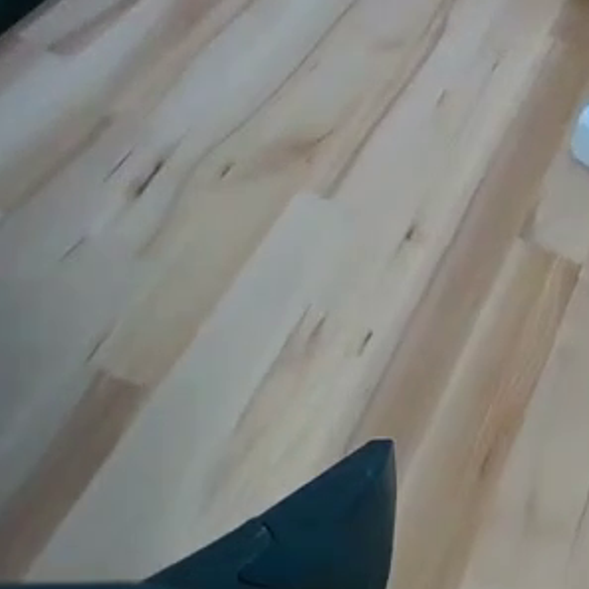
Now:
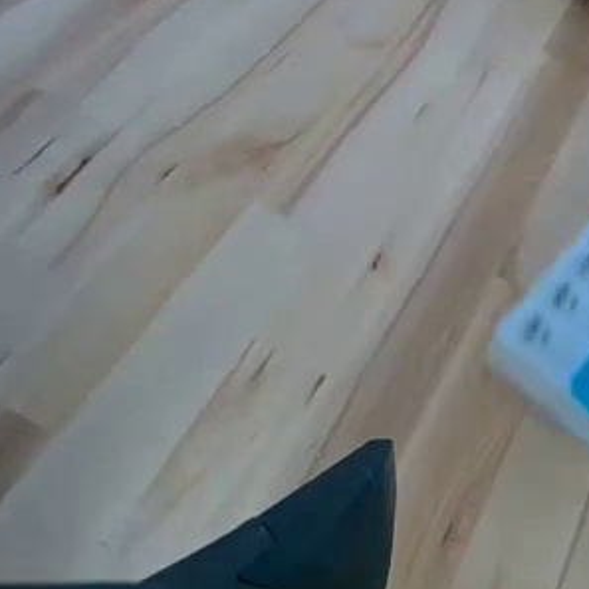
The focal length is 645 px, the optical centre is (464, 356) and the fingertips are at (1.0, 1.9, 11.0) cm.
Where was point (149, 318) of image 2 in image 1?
[221, 293]
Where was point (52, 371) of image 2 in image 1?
[146, 341]
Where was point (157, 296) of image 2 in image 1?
[225, 275]
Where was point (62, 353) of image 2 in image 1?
[153, 327]
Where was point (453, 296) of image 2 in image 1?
[480, 256]
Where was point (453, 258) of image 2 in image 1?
[478, 224]
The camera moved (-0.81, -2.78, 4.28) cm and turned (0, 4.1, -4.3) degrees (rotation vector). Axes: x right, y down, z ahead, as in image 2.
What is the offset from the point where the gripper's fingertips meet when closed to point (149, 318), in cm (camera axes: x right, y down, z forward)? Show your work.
In image 1: (221, 293)
Lens distortion: small
With the camera's turn undone = (221, 293) rotated by (0, -4.1, 4.3) degrees = (172, 271)
Parallax in y = 271 - 318 = -47 px
Pixels from centre = 271 - 356 = -85 px
Depth = (focal length * move down - pixels from centre * move ahead) / parallax = (645 * (-2.78) - (-85) * 4.28) / (-47) = (-1793.1 - (-363.8)) / (-47) = -1429.3 / (-47) = 30.4 cm
Right of the camera ~ -15.0 cm
Down from the camera ~ -1.8 cm
From the fingertips = (right, down, depth) - fingertips = (-15.0, -1.8, 30.4) - (1.0, 1.9, 11.0) = (-16.0, -3.7, 19.4) cm
If I closed now, would that point be between the fingertips? no
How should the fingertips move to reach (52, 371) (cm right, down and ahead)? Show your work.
In image 1: (146, 341)
Lens distortion: small
With the camera's turn undone = (146, 341) rotated by (0, -4.1, 4.3) degrees = (89, 314)
Parallax in y = 314 - 371 = -57 px
Pixels from centre = 314 - 356 = -42 px
Depth = (focal length * move down - pixels from centre * move ahead) / parallax = (645 * (-2.78) - (-42) * 4.28) / (-57) = (-1793.1 - (-179.76)) / (-57) = -1613.34 / (-57) = 28.3 cm
Right of the camera ~ -18.3 cm
Down from the camera ~ 0.7 cm
From the fingertips = (right, down, depth) - fingertips = (-18.3, 0.7, 28.3) - (1.0, 1.9, 11.0) = (-19.3, -1.2, 17.3) cm
If I closed now, would that point be between the fingertips? no
